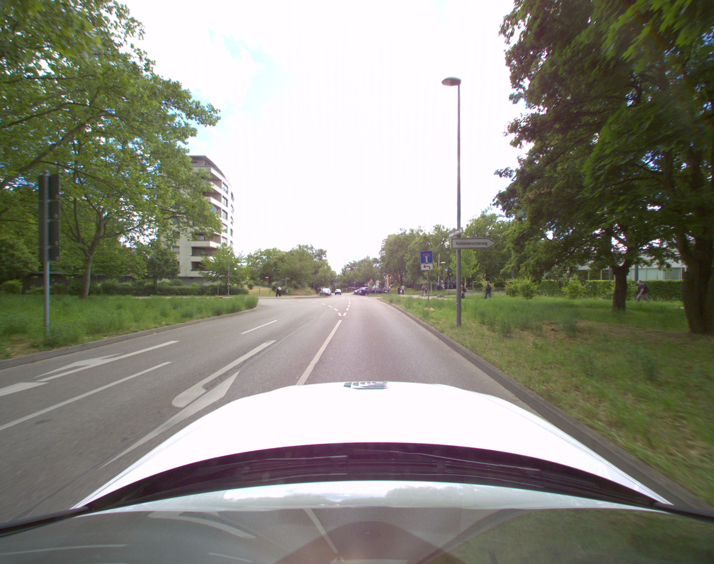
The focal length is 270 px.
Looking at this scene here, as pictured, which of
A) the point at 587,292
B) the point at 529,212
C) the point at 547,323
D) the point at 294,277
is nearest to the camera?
the point at 529,212

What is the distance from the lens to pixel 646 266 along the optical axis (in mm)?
12989

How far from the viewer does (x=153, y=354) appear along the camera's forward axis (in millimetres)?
5911

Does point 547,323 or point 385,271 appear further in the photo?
point 385,271

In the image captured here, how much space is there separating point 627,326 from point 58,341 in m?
14.7

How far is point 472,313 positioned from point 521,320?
262 centimetres

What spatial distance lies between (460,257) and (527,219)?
24129 millimetres

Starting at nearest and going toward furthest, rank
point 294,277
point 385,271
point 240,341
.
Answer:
1. point 240,341
2. point 294,277
3. point 385,271

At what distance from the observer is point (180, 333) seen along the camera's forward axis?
8.33 meters

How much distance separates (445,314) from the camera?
10595 millimetres

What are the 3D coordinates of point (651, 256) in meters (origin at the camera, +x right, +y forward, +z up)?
(10.88, 10.02, 0.89)

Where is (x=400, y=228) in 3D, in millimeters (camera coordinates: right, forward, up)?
(10351, 71517, 13763)

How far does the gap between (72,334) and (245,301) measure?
10.2 meters

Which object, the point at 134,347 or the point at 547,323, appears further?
the point at 547,323

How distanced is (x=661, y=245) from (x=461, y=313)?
788cm

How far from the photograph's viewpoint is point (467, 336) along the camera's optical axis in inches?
270

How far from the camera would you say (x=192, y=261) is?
49.1m

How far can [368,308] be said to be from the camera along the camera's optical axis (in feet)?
54.2

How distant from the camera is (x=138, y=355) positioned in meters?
5.84

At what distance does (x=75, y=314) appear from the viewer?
8.98m

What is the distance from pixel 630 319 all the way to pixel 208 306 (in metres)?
17.6

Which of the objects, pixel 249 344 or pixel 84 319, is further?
pixel 84 319

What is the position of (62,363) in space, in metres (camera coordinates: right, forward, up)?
(-6.01, 5.37, -1.65)
